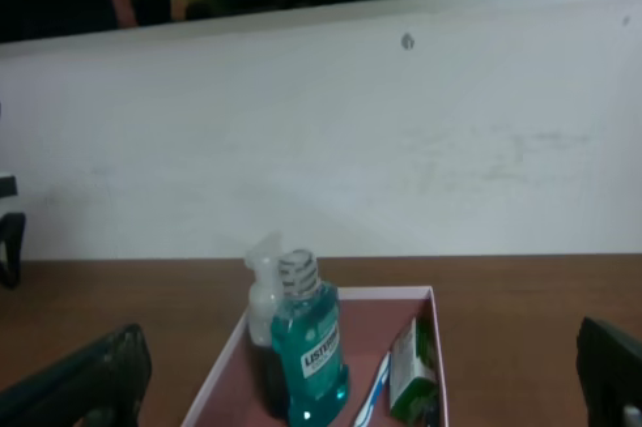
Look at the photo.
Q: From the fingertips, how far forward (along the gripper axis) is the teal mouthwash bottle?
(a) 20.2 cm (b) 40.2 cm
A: a
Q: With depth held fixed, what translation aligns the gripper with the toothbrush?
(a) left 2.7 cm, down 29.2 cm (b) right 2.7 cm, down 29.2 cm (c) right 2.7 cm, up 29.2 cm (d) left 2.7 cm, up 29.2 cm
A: b
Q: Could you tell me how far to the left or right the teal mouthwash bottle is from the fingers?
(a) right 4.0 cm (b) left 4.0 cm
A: b
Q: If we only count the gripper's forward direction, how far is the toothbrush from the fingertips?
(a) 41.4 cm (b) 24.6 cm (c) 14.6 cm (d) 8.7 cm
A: b
